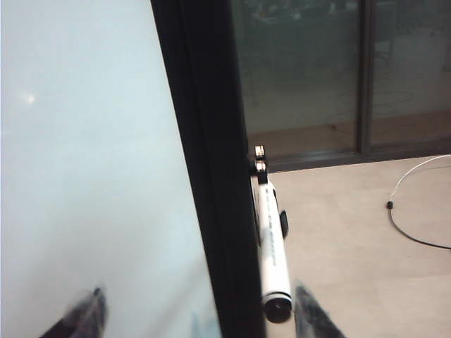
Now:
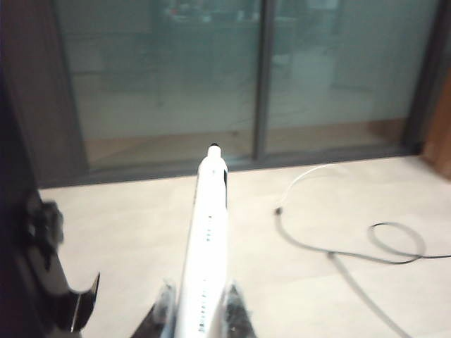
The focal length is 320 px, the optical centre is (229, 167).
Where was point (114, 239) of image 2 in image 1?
hidden
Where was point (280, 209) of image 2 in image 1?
[391, 203]
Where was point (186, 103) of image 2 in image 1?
[283, 102]
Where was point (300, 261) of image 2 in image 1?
[420, 258]
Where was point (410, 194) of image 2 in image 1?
out of view
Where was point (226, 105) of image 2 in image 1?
[324, 100]
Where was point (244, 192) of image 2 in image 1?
[348, 188]
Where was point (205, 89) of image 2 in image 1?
[301, 86]
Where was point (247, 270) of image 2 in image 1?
[359, 266]
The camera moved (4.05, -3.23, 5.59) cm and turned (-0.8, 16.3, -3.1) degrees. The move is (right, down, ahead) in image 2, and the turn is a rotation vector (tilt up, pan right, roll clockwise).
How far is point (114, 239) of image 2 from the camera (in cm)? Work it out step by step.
Match in image 1: hidden, so can't triangulate
Depth by eye ≈ 140.5 cm
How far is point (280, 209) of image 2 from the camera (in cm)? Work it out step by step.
Match in image 1: (391, 203)
Lens distortion: small
With the camera's turn undone = (391, 203) rotated by (0.8, -16.3, 3.1) degrees = (287, 201)
Disparity in y = 201 - 209 = -8 px, too small to triangulate
Depth by eye ≈ 172.1 cm
